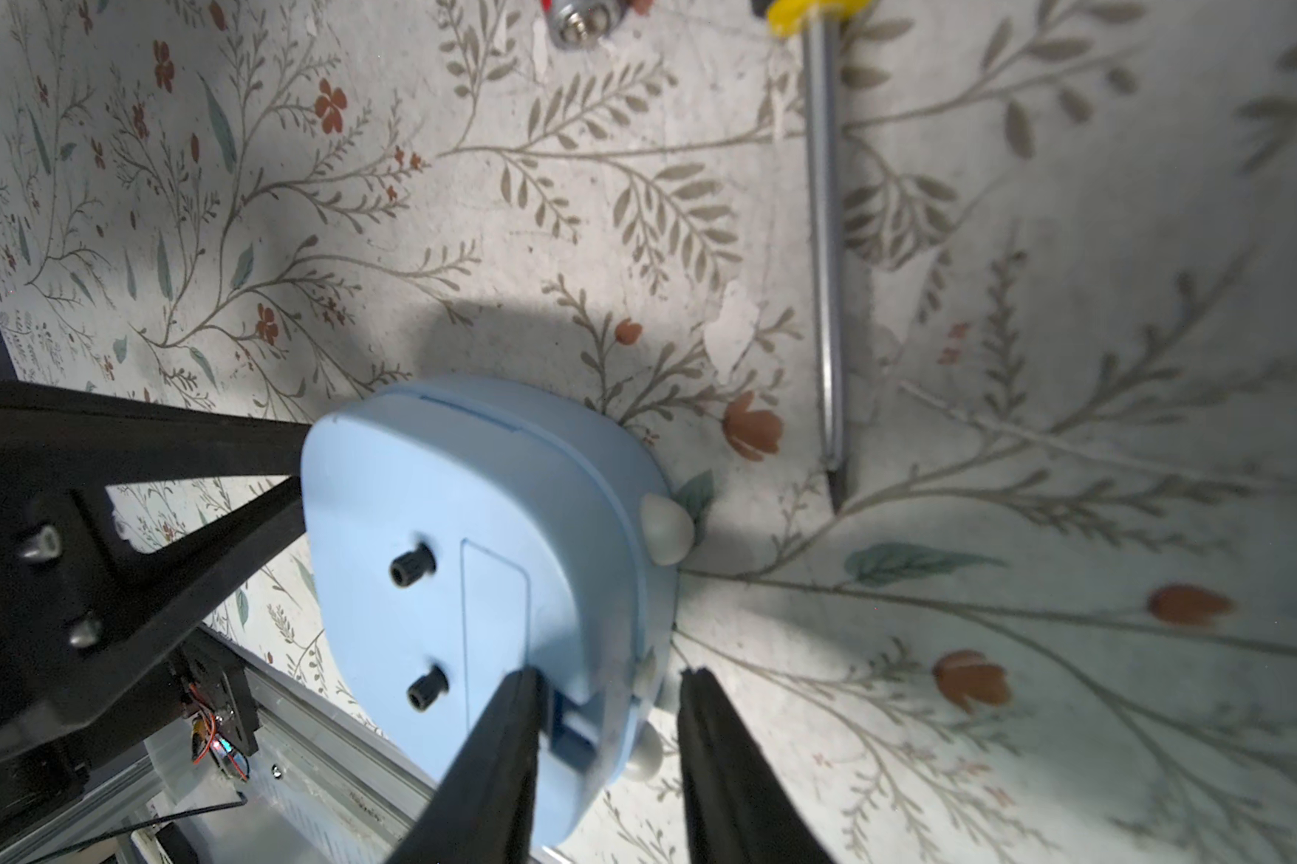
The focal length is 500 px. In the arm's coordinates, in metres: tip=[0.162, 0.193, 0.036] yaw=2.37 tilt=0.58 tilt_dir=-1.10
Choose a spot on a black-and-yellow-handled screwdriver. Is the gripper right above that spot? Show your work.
Black-and-yellow-handled screwdriver: at (810, 7)
Spot straight below the gripper: (617, 695)
Error right in the picture ≈ 0.020 m
Error up in the picture ≈ 0.106 m
Picture right, in the arm's axes = (cos(yaw), sin(yaw)) = (cos(2.37), sin(2.37)) = (-0.717, 0.697)
Picture up, in the arm's axes = (-sin(yaw), cos(yaw)) = (-0.697, -0.717)
Move = error right · picture right + error up · picture up = 0.020 · (-0.717, 0.697) + 0.106 · (-0.697, -0.717) = (-0.088, -0.062) m
Target = tip + move = (0.162, 0.193) + (-0.088, -0.062) = (0.074, 0.131) m
Length of the move = √((-0.088)² + (-0.062)²) = 0.108 m
Lined up (within 0.02 m)? 0.108 ≥ 0.02, so no
